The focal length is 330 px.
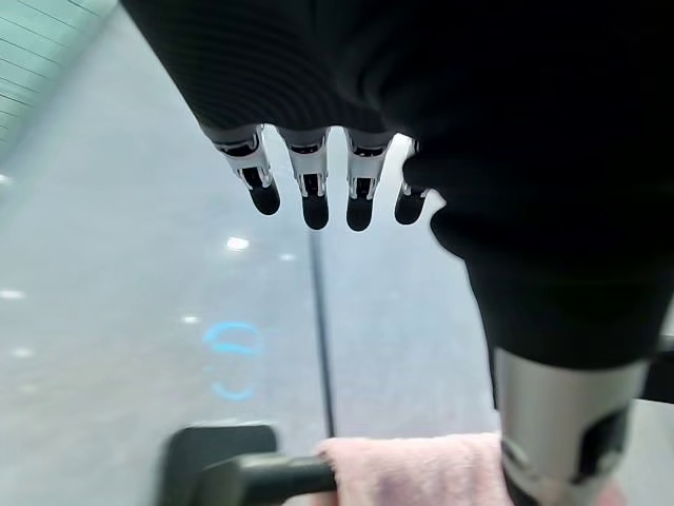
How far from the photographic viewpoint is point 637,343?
2.46 inches

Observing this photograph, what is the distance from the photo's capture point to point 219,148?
0.370 feet

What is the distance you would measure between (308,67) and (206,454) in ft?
0.63

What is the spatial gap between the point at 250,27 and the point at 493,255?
2.38 inches

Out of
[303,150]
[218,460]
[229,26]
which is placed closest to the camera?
[229,26]

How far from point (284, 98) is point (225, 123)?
0.90 inches

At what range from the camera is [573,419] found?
0.243 feet

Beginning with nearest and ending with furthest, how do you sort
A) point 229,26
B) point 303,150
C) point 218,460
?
point 229,26 → point 303,150 → point 218,460

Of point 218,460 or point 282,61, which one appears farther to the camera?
point 218,460

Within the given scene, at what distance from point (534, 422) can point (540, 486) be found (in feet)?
0.07

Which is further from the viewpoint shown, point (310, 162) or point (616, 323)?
point (310, 162)

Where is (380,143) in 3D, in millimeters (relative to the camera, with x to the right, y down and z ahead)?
(12, -44, 113)

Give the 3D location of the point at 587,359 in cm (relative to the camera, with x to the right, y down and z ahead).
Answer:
(4.8, 1.7, 6.6)

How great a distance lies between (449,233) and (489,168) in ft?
0.06

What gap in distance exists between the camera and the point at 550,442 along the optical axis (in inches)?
3.11

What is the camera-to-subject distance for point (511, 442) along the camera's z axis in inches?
3.40

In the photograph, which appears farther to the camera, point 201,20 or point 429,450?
point 429,450

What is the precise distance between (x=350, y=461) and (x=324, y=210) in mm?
131

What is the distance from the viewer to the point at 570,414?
0.241 ft

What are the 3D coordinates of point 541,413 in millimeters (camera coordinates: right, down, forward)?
(45, 33, 77)

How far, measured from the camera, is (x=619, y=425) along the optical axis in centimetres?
7.4

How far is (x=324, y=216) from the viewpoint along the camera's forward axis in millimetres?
175

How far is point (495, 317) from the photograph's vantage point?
0.07 meters
